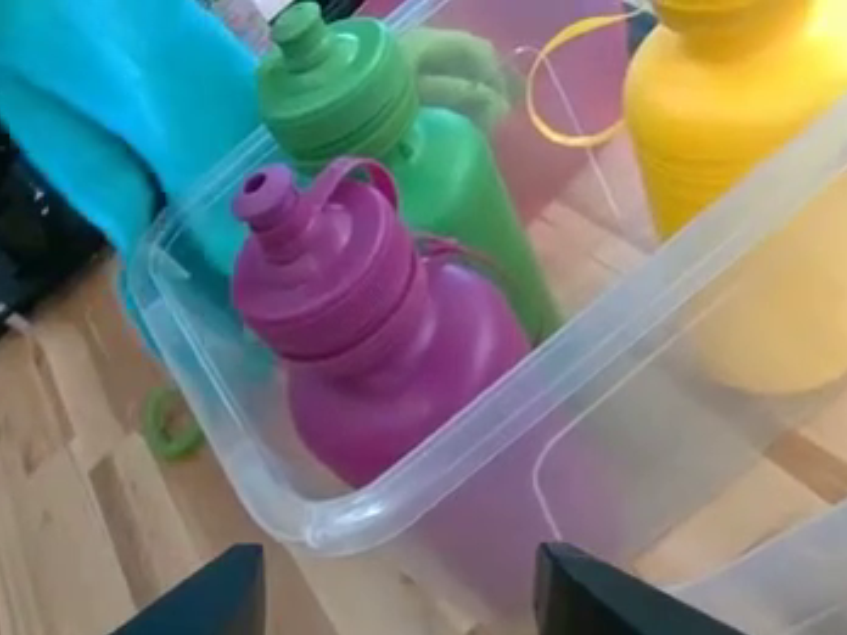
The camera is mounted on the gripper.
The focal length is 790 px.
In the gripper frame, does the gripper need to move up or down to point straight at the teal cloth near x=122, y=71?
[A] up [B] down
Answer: [A]
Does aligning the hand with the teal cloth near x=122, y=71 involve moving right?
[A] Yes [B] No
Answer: [B]
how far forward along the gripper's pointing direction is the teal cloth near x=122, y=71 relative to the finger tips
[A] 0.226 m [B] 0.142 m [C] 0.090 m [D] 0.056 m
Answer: [A]
